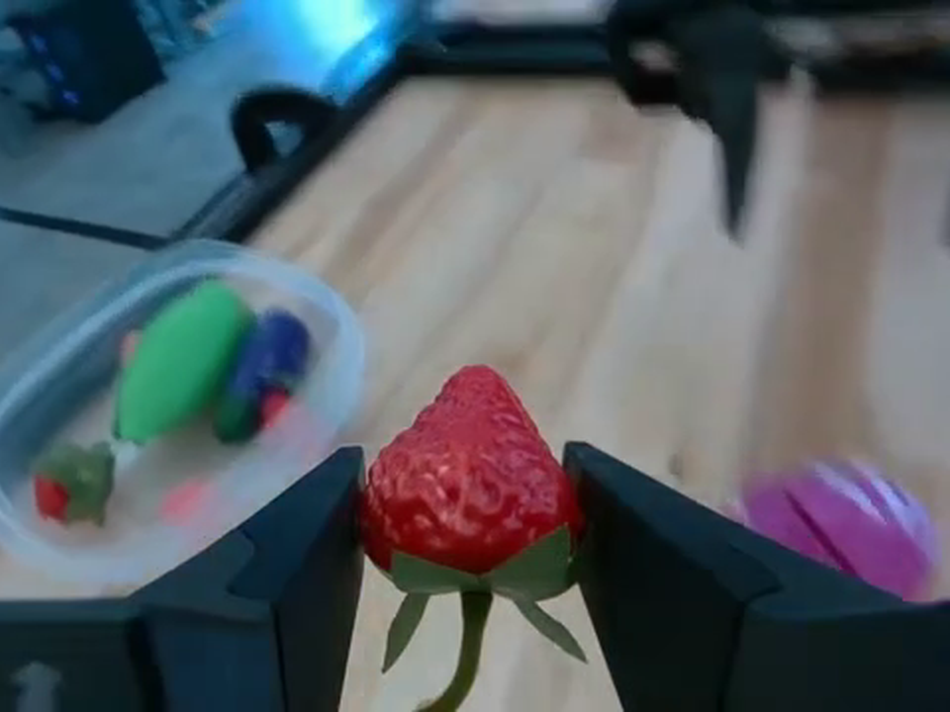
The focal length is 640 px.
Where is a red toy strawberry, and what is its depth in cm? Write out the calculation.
Position in the image: (472, 523)
Opposite edges: (369, 553), (583, 517)
Apparent span = sqrt((583 - 369)^2 + (553 - 517)^2) = 217 px
Physical span ≈ 3.0 cm
Depth = focal length * physical span / apparent span = 640 * 3.0 / 217 = 8.8 cm
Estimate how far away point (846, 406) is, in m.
0.257
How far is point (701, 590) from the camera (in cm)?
6.4
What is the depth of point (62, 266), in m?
2.219
